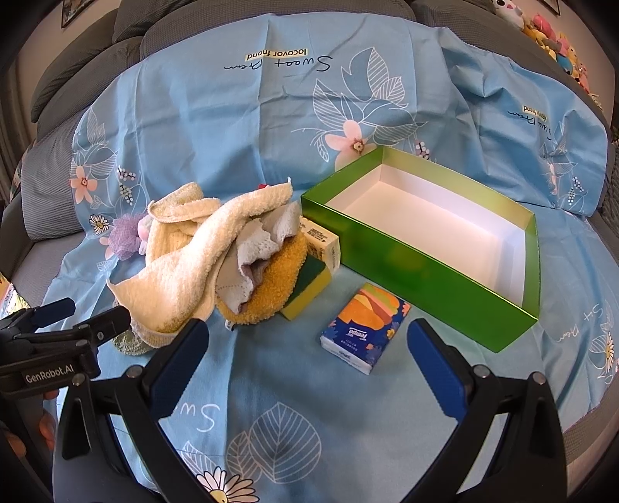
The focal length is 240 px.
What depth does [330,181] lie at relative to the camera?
0.28 meters

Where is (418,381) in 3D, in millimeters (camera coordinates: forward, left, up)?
(174, -96, -115)

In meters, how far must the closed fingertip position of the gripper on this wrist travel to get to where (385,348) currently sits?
0.09

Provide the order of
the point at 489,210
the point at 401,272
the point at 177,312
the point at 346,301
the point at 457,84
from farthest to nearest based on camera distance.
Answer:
the point at 457,84 > the point at 489,210 > the point at 346,301 > the point at 401,272 > the point at 177,312

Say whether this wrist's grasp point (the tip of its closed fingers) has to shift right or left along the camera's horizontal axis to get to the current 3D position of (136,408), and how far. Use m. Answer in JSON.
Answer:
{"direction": "left", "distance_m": 0.051}

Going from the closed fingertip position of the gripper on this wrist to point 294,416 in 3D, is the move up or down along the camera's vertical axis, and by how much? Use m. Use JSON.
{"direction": "down", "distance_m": 0.098}

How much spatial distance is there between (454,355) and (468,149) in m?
0.46

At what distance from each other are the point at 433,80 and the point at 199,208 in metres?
0.39

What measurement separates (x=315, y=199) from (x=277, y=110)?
0.17 m

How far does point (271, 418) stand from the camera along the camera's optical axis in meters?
0.16

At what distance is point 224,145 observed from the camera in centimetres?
33.9

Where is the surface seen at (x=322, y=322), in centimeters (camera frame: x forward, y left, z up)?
(22.7, -1.2, -6.9)

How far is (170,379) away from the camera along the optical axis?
6.5 centimetres

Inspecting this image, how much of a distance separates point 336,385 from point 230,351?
0.10 meters

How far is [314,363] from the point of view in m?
0.20

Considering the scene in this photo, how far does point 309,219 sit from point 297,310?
0.335 ft

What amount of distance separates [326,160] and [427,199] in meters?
0.18

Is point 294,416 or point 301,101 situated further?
point 301,101

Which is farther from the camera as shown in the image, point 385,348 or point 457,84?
point 457,84

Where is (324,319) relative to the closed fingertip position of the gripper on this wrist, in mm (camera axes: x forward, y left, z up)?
(100, -12, -29)

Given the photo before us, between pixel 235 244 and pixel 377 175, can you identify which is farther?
pixel 377 175

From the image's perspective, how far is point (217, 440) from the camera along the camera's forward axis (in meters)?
0.14

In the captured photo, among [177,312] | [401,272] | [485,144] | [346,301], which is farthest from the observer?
[485,144]

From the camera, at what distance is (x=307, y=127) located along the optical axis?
327 mm

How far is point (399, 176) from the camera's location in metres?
0.36

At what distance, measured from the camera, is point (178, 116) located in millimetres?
320

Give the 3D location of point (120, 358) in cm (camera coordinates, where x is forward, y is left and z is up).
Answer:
(19.8, 23.2, -13.0)
